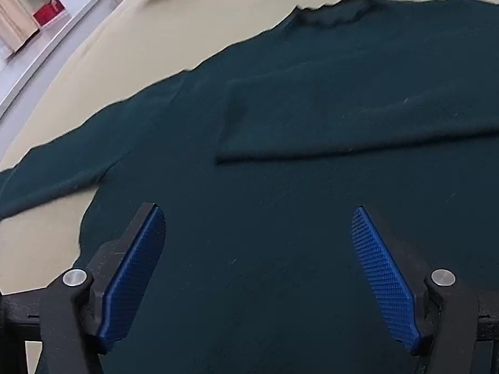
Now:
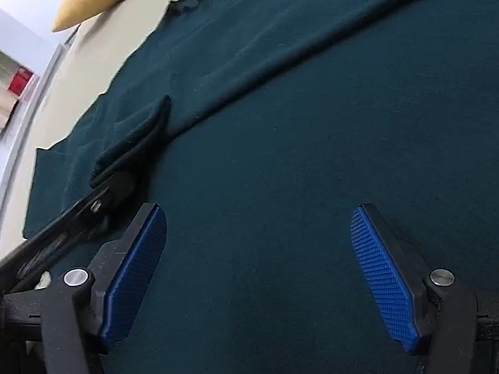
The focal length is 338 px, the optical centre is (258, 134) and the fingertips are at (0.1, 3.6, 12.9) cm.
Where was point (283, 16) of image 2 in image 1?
[442, 83]
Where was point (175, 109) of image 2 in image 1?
[310, 129]
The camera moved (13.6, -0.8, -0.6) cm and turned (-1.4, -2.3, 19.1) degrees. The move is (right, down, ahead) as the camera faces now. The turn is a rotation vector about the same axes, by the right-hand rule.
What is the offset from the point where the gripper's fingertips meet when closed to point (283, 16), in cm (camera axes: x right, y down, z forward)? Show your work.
Same point in image 1: (442, 83)
Lens distortion: too large to triangulate
Depth by eye: about 26.3 cm
Right of the camera: about 2.0 cm
Down from the camera: about -9.6 cm
Offset = (right, down, depth) - fingertips = (2.0, -9.6, 26.3) - (0.1, 3.6, 12.9) = (1.9, -13.2, 13.4) cm
Would closing now pinch that exact spot? no
